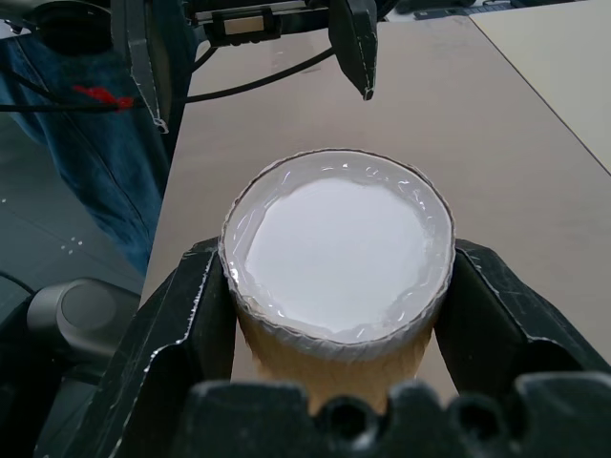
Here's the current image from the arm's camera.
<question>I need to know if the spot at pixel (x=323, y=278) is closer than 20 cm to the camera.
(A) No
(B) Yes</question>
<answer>B</answer>
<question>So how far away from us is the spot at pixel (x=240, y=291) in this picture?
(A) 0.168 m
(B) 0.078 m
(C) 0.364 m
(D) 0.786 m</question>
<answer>B</answer>
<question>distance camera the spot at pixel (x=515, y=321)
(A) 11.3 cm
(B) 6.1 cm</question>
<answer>B</answer>
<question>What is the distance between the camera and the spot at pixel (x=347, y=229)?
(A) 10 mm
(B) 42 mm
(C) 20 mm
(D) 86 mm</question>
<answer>D</answer>
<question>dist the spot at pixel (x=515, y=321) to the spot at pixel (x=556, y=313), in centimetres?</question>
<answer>0.9 cm.</answer>
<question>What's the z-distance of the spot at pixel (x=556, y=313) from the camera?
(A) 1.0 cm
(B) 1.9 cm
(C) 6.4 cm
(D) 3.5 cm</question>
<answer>C</answer>
